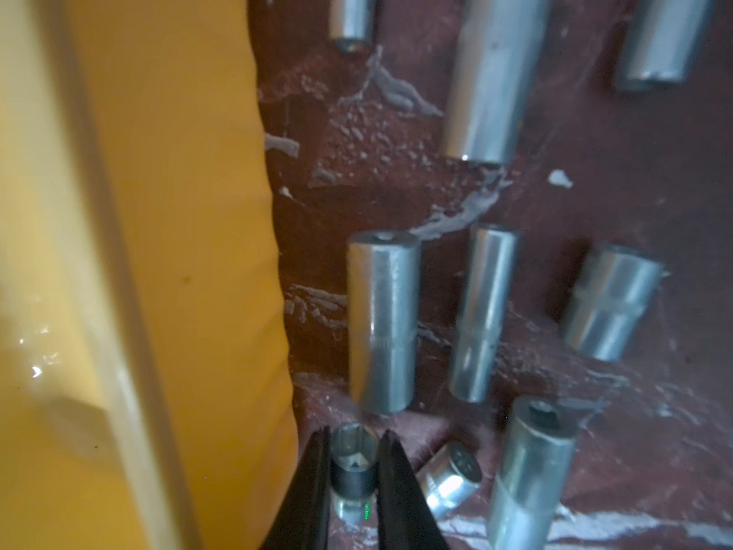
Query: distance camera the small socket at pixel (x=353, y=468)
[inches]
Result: Roughly 3.4 inches from the viewpoint.
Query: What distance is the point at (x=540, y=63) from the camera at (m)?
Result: It's roughly 0.074 metres from the lens.
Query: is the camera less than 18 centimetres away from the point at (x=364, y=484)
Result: Yes
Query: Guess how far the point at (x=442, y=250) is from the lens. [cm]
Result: That's 9.1 centimetres.
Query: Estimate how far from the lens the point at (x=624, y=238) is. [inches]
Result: 3.2 inches or so.
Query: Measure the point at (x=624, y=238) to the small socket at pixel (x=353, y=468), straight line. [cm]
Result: Roughly 9.0 centimetres in a straight line.
